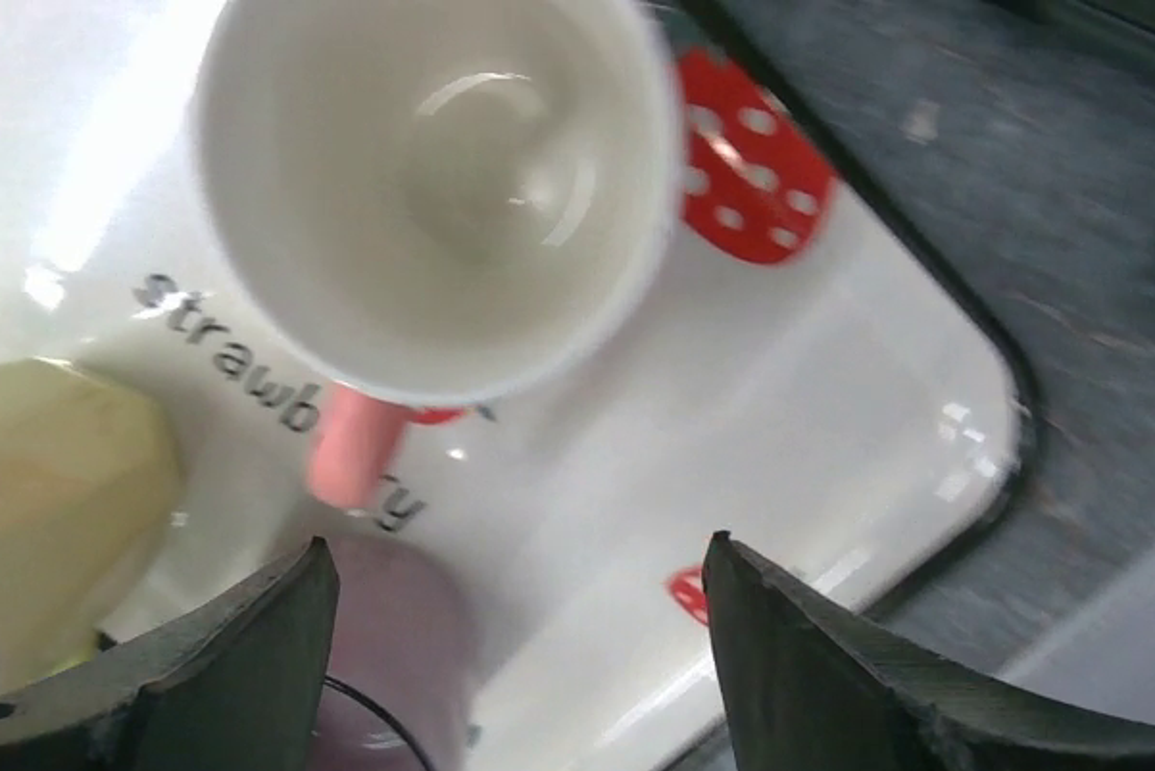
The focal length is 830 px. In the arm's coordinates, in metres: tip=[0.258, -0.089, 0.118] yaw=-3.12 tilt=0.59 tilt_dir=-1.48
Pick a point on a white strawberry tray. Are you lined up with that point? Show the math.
White strawberry tray: pixel (788, 414)
Where the gripper would land: (538, 412)
Gap right in the image ≈ 0.074 m
Gap up in the image ≈ 0.001 m
Image right, in the arm's axes = (cos(yaw), sin(yaw)) = (cos(-3.12), sin(-3.12)) = (-1.000, -0.022)
Image up, in the arm's axes = (-sin(yaw), cos(yaw)) = (0.022, -1.000)
Move = gap right × image right + gap up × image up = 0.074 × (-1.000, -0.022) + 0.001 × (0.022, -1.000) = (-0.074, -0.003) m
New position = tip + move = (0.258, -0.089) + (-0.074, -0.003) = (0.184, -0.092) m
Distance to move = √((-0.074)² + (-0.003)²) = 0.074 m
Lined up (within 0.02 m)? 0.074 ≥ 0.02, so no
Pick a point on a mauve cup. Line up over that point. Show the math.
Mauve cup: pixel (393, 712)
Where the gripper would land: (538, 412)
Gap right in the image ≈ -0.031 m
Gap up in the image ≈ -0.049 m
Image right, in the arm's axes = (cos(yaw), sin(yaw)) = (cos(-3.12), sin(-3.12)) = (-1.000, -0.022)
Image up, in the arm's axes = (-sin(yaw), cos(yaw)) = (0.022, -1.000)
Move = gap right × image right + gap up × image up = -0.031 × (-1.000, -0.022) + (-0.049) × (0.022, -1.000) = (0.030, 0.050) m
New position = tip + move = (0.258, -0.089) + (0.030, 0.050) = (0.288, -0.039) m
Distance to move = √(0.030² + 0.050²) = 0.058 m
Lined up to begin with (within 0.02 m)? 0.058 ≥ 0.02, so no
